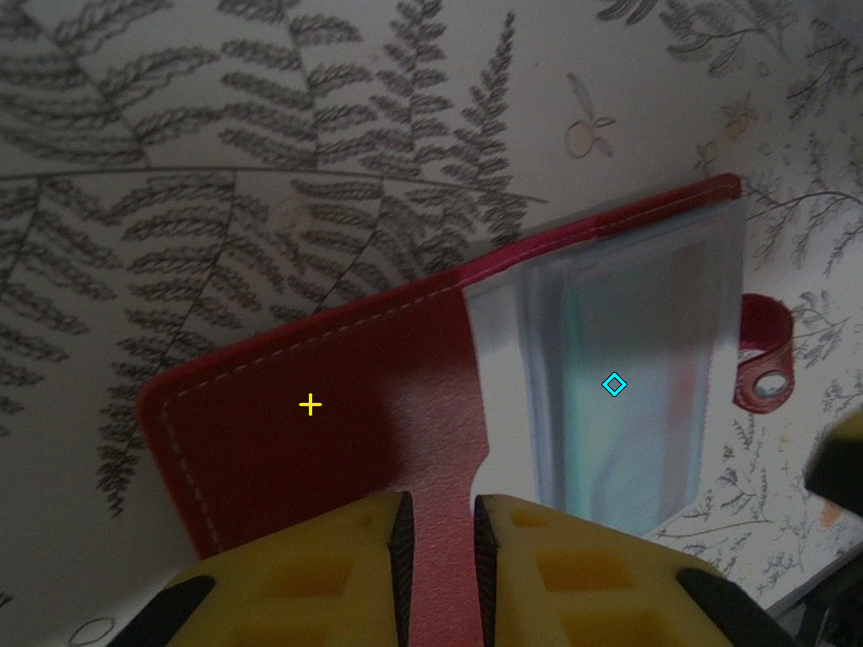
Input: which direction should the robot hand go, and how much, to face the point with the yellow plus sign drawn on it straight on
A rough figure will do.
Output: 0.02 m to the left, 0.02 m up
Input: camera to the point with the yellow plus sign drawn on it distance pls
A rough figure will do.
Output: About 0.09 m
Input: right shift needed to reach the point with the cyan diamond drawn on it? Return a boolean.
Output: True
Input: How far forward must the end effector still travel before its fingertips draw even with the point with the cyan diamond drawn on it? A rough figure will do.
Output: About 0.04 m
